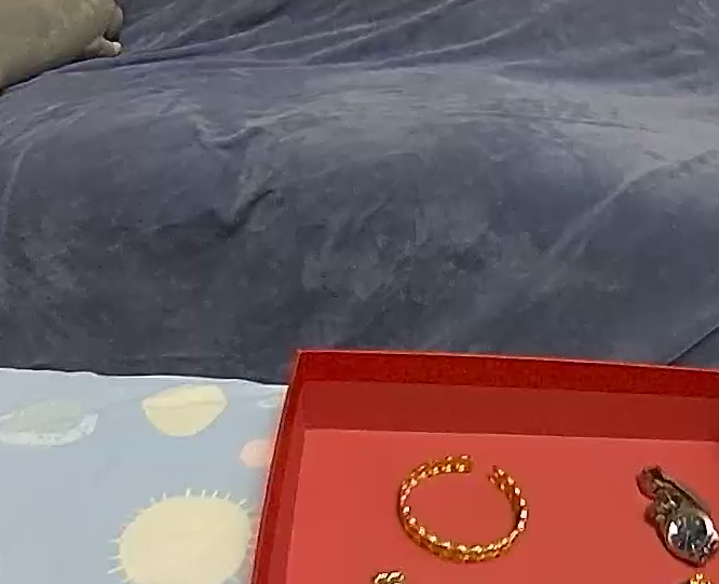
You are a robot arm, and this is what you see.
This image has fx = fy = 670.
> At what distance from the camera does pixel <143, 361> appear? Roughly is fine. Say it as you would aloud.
eighty-five centimetres
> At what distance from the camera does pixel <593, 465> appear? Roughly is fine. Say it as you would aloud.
thirty-one centimetres
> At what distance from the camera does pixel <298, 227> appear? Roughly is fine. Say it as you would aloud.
seventy-six centimetres
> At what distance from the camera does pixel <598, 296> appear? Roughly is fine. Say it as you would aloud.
seventy-three centimetres
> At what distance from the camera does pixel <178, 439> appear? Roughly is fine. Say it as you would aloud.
thirty-three centimetres
